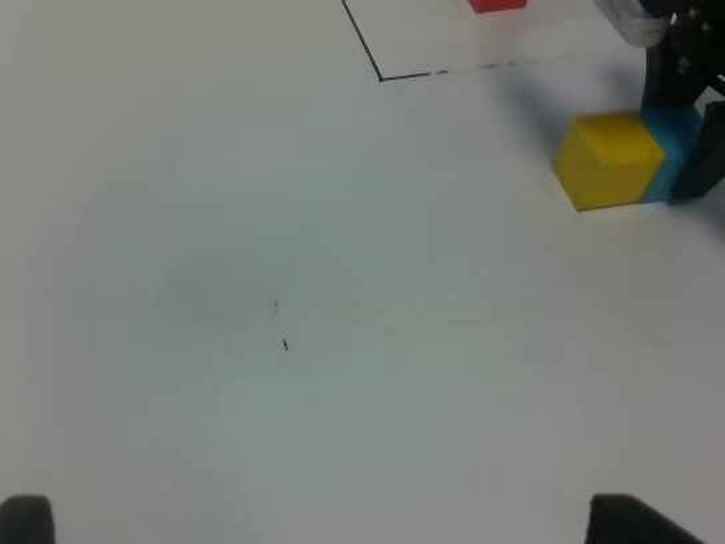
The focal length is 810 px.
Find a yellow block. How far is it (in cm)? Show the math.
Pixel: (608, 159)
Opposite edges: (554, 167), (661, 152)
Size in pixels = sqrt((661 - 554)^2 + (167 - 152)^2) = 108 px
Real size ≈ 5.9 cm
Depth = focal length * real size / size in pixels = 810 * 5.9 / 108 = 44.2 cm
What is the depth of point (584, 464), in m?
0.380
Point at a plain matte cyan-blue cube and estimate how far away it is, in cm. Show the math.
Pixel: (676, 127)
Opposite edges: (671, 108), (671, 200)
Size in pixels = 200 - 108 = 92 px
Real size ≈ 5.2 cm
Depth = focal length * real size / size in pixels = 810 * 5.2 / 92 = 45.8 cm
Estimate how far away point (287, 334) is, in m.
0.412
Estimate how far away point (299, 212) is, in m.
0.461
